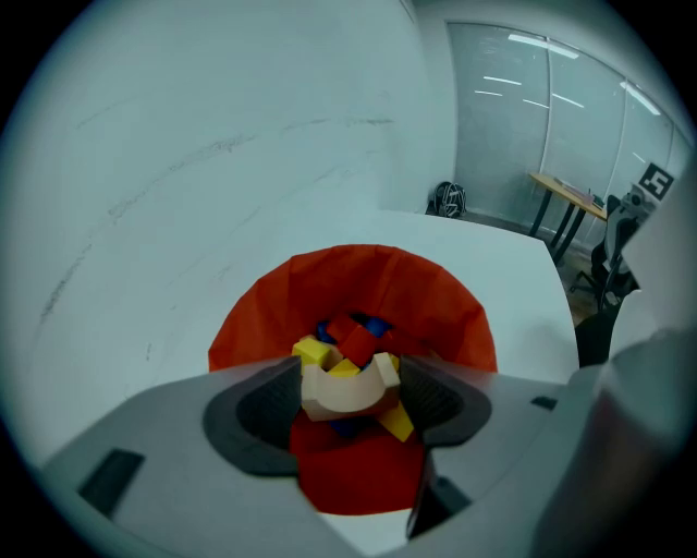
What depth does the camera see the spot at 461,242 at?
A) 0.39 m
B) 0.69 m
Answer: A) 0.39 m
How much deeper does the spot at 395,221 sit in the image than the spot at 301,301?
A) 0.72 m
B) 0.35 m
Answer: B) 0.35 m
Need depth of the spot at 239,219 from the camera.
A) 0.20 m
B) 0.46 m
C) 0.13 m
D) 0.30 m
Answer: A) 0.20 m
